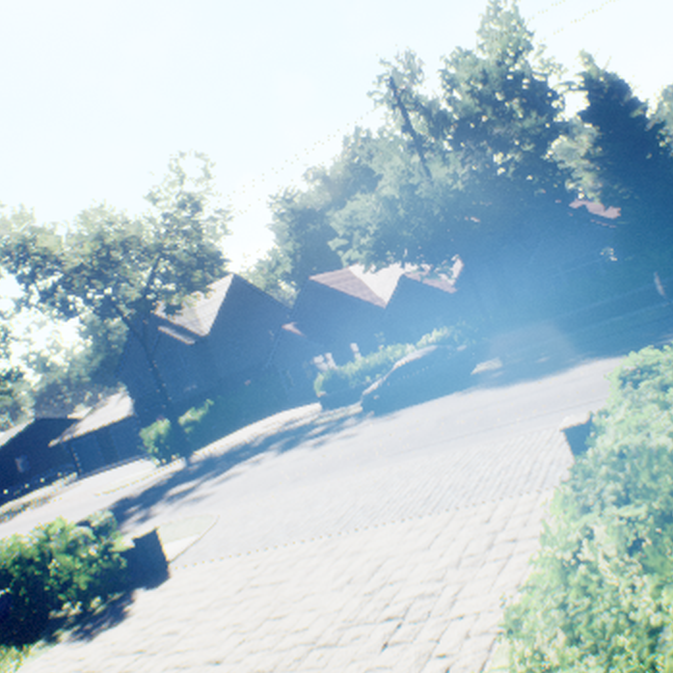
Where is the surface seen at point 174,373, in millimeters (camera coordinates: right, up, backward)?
(-12109, -2478, -50127)

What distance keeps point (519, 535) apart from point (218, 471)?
19.9m

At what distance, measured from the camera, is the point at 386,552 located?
34.6 feet

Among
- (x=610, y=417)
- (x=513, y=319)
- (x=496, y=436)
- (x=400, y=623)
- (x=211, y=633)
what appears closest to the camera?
(x=610, y=417)

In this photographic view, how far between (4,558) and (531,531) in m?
12.6

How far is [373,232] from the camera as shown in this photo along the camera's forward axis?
2606cm

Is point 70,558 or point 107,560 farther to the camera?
point 70,558

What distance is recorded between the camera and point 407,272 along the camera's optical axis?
3795 cm

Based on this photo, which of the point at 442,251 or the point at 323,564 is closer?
the point at 323,564

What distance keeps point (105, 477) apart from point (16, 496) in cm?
2077

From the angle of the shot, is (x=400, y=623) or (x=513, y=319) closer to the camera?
(x=400, y=623)

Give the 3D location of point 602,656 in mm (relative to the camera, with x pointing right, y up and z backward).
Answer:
(1310, -1532, -3088)

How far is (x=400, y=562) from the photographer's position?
32.6ft

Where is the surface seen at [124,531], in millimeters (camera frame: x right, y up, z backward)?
(-6941, -6365, -22842)

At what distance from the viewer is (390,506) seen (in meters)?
12.7

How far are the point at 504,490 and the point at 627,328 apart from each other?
39.7 ft

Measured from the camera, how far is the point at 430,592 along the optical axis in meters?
8.52

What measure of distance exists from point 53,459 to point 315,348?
42.6m

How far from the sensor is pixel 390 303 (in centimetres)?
3830

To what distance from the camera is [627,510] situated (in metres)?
4.41

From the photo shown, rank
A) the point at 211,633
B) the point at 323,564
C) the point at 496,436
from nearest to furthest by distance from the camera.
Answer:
1. the point at 211,633
2. the point at 323,564
3. the point at 496,436

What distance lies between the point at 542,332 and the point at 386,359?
8.01 metres

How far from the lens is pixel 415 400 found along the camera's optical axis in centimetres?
2448
